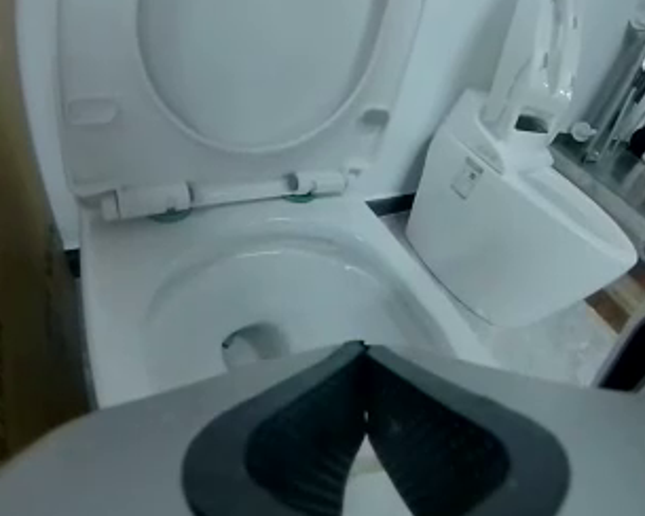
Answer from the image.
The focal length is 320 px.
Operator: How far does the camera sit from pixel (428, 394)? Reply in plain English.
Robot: Approximately 3.0 in.
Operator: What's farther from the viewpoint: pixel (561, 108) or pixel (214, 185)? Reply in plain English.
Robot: I think pixel (561, 108).
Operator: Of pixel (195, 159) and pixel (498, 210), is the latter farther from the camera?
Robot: yes
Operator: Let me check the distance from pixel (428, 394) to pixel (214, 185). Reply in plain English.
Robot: I'd say 13.1 in.
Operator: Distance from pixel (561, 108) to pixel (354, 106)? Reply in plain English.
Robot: That's roughly 33.7 in.
